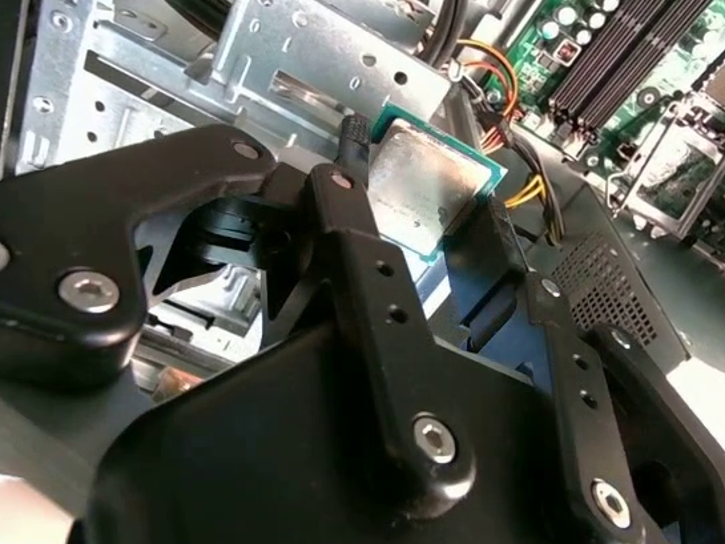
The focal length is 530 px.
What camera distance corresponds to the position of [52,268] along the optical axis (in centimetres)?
6.8

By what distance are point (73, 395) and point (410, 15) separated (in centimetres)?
21.5

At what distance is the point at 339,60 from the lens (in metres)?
0.144

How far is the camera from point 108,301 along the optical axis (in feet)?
0.223

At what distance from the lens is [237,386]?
2.74 inches

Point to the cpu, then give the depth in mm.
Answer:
(425, 189), 151 mm

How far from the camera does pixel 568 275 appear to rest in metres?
0.305

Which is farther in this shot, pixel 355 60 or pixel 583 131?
pixel 583 131

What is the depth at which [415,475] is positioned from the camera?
0.200ft

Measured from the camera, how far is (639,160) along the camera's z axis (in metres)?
0.295

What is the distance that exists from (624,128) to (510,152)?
6.5 centimetres

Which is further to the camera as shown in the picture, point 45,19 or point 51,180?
point 45,19

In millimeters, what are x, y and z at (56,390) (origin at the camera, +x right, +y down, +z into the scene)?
(-39, 15, 68)

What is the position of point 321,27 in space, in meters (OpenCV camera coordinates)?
(-0.011, -0.065, 0.139)

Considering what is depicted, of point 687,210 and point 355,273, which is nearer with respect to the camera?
point 355,273

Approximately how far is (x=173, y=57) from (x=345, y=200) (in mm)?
79

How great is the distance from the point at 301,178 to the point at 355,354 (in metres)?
0.059

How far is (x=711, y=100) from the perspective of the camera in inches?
10.98
